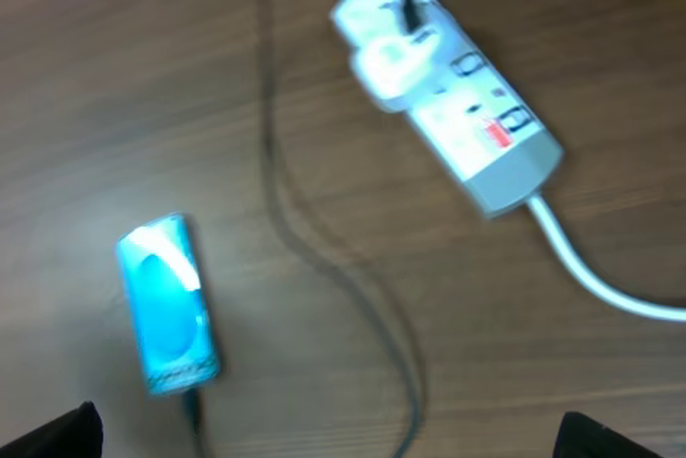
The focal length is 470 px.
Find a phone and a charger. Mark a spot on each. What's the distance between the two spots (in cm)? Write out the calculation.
Phone: at (156, 256), depth ≈ 41.6 cm
Charger: at (428, 77), depth ≈ 32.6 cm
Difference in the image plane ≈ 25.3 cm
Depth difference = 41.6 - 32.6 = 9.0 cm
Total distance = √(difference in the image plane² + depth difference²) = √(25.3² + 9.0²) = 26.9 cm
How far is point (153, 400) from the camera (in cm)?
41.2
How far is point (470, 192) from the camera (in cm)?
34.2
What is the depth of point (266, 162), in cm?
40.5
